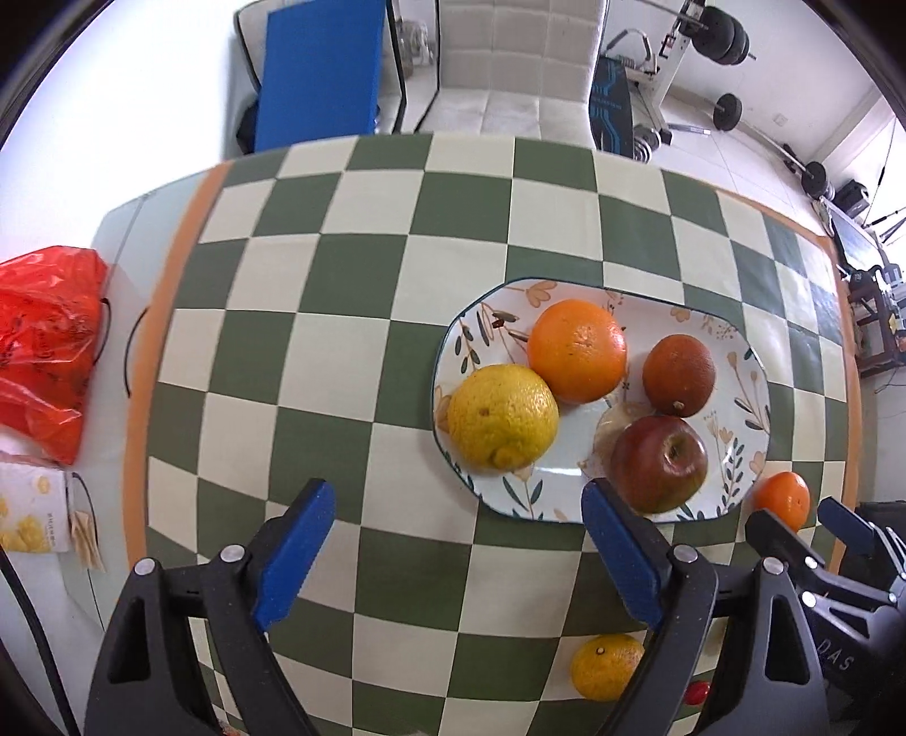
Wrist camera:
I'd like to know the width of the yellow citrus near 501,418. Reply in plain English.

Around 0.060 m, I'd say.

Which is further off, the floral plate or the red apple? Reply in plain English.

The floral plate is the farther one.

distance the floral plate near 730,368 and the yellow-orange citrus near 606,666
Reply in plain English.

Estimated: 0.245 m.

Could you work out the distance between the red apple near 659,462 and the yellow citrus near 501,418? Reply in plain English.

Roughly 0.096 m.

